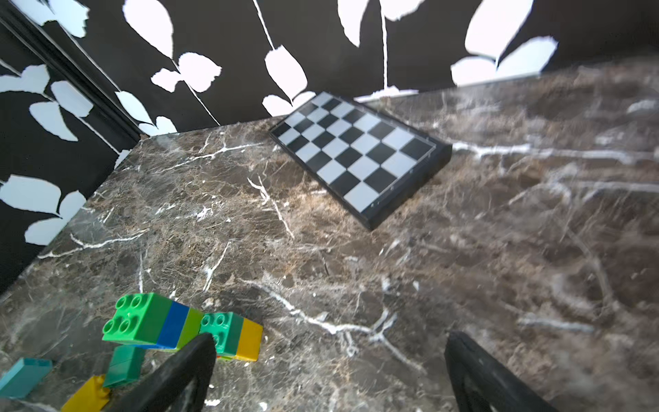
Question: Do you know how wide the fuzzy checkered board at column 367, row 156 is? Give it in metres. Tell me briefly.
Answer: Around 0.143 metres, I'd say.

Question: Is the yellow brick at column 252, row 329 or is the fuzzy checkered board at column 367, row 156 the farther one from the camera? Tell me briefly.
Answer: The fuzzy checkered board is further.

